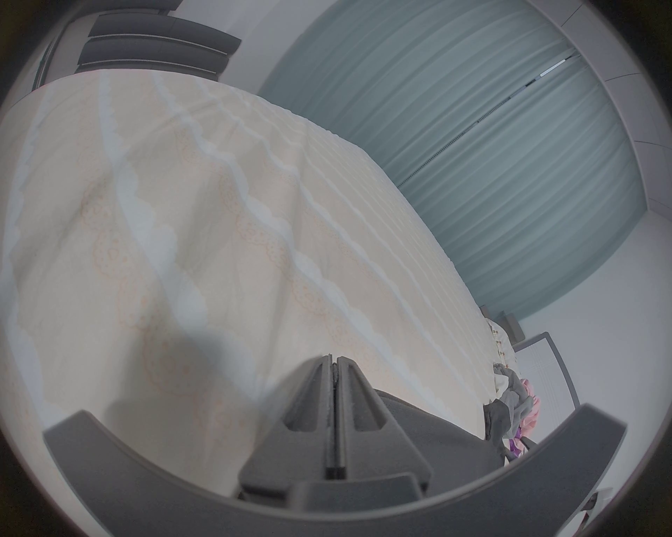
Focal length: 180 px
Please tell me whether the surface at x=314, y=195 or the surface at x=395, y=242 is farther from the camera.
the surface at x=395, y=242
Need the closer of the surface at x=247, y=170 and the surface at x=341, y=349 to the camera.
the surface at x=341, y=349
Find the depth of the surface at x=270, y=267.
10.3cm
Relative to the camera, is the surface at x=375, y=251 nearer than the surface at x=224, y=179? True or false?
false
